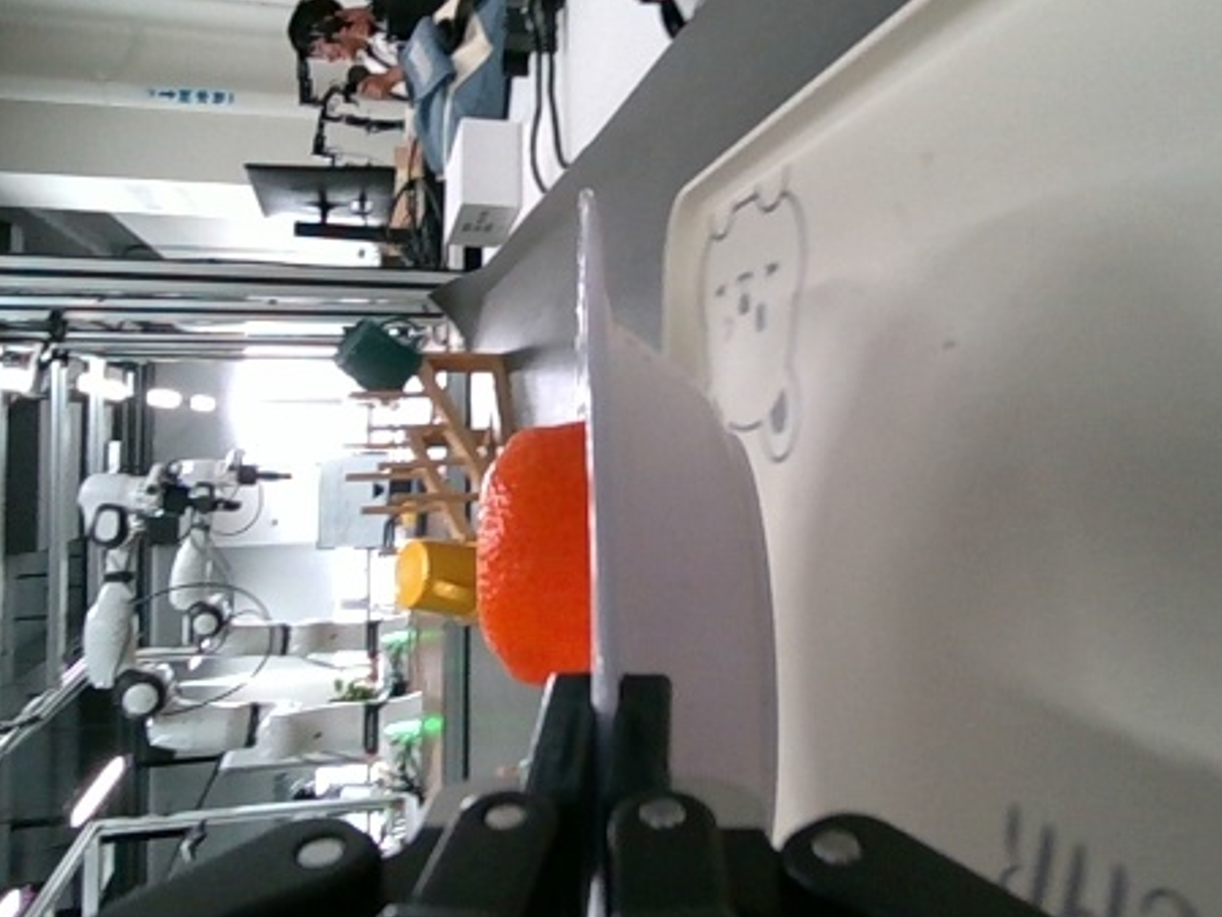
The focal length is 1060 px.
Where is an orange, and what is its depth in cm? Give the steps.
Pixel: (532, 537)
Endpoints: (533, 428), (533, 684)
Size in the image = 684 - 428 = 256 px
Actual size: about 5.7 cm
Distance = focal length * actual size / size in the image = 1060 * 5.7 / 256 = 23.6 cm
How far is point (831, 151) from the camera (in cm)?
32.1
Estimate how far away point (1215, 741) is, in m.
0.168
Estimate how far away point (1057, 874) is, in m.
0.206
